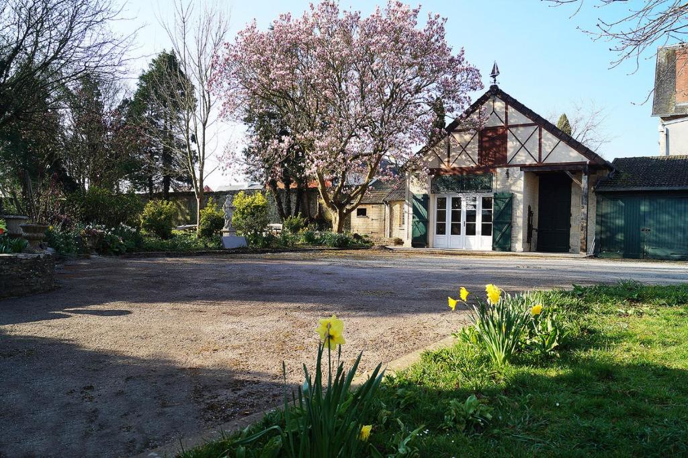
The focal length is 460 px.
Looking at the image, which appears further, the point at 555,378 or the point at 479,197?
the point at 479,197

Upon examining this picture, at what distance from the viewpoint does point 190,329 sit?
445cm

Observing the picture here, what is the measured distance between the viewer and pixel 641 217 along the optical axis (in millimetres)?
16344

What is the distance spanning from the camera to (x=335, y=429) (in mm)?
1875

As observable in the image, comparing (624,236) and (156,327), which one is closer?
(156,327)

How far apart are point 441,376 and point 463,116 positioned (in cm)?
1716

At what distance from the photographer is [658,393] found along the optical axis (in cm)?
266

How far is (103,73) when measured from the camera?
31.7ft

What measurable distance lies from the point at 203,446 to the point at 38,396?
144cm

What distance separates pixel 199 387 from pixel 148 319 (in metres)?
2.19

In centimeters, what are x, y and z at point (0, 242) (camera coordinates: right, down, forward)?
(-499, 20, 674)

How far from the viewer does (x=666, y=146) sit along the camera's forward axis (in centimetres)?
2292

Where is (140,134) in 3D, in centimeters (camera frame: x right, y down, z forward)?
(-1090, -508, 2489)

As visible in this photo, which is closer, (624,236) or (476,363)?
(476,363)

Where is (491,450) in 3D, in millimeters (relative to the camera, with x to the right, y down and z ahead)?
(656, 986, 2064)

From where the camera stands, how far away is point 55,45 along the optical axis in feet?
28.8

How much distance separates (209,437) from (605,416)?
199 cm

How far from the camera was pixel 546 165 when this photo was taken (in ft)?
57.2

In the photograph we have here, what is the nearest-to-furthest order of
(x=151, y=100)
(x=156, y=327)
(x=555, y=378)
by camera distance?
(x=555, y=378) → (x=156, y=327) → (x=151, y=100)

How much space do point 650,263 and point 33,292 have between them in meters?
15.9

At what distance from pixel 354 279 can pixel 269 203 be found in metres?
20.7

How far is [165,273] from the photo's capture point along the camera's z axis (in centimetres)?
865

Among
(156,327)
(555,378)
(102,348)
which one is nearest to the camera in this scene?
(555,378)
